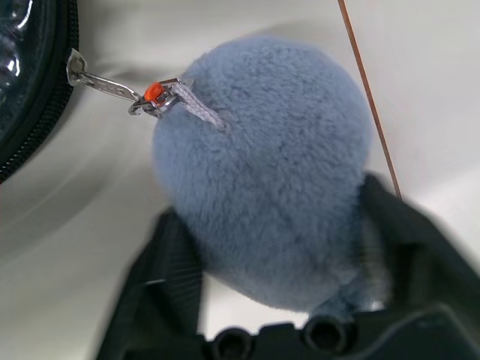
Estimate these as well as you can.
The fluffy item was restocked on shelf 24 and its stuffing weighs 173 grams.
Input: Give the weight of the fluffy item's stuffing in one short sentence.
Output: The fluffy item's stuffing weighs 173 grams.
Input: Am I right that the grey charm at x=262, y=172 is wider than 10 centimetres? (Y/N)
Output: N
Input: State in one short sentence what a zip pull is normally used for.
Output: A zip pull is used to open and close a zip.
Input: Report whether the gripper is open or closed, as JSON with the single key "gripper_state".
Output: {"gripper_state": "open"}
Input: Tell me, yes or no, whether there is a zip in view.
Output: Yes, there is a zip.
